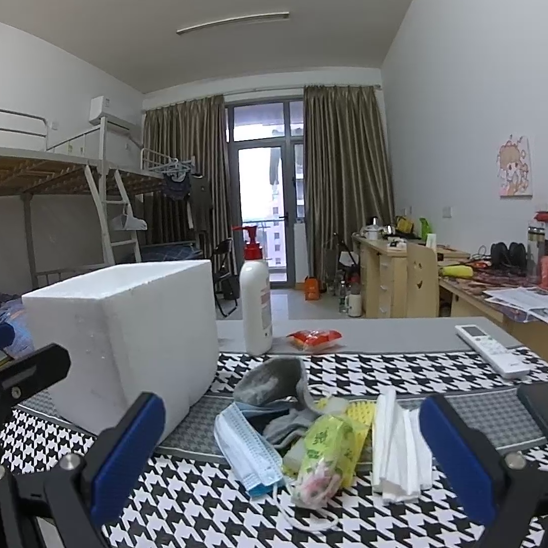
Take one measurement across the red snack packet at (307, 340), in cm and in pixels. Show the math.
True size ≈ 7.7 cm
Opposite edges: (290, 341), (338, 340)
Size in the image = √((338 - 290)² + (341 - 340)²) = 48 px
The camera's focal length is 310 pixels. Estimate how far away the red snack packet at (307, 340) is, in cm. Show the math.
Depth = focal length · true size / size in the image = 310 · 7.7 / 48 = 49.7 cm
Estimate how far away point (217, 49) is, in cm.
261.2
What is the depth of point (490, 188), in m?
1.40
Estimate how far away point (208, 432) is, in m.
0.30
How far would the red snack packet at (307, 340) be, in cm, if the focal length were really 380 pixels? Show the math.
Depth = focal length · true size / size in the image = 380 · 7.7 / 48 = 61.0 cm
